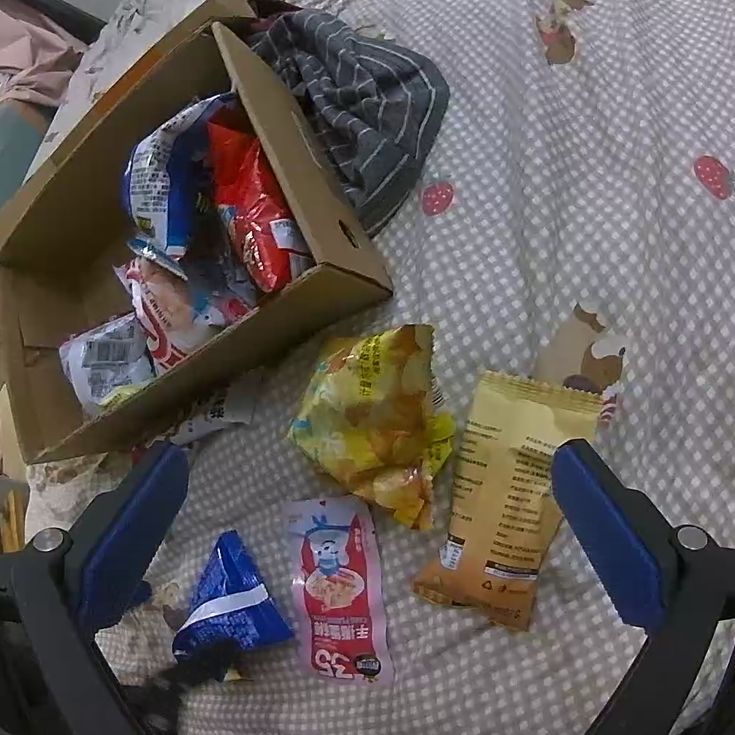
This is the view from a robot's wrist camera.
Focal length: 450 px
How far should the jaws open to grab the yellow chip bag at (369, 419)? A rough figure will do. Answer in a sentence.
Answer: A grasp on the yellow chip bag at (369, 419) requires a jaw opening of about 0.06 m.
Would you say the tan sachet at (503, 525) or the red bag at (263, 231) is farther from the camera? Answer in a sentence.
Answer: Of the tan sachet at (503, 525) and the red bag at (263, 231), the more remote from the camera is the red bag.
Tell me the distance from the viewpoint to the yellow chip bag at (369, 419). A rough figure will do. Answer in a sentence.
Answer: By my estimate, the yellow chip bag at (369, 419) is 0.17 m from the camera.
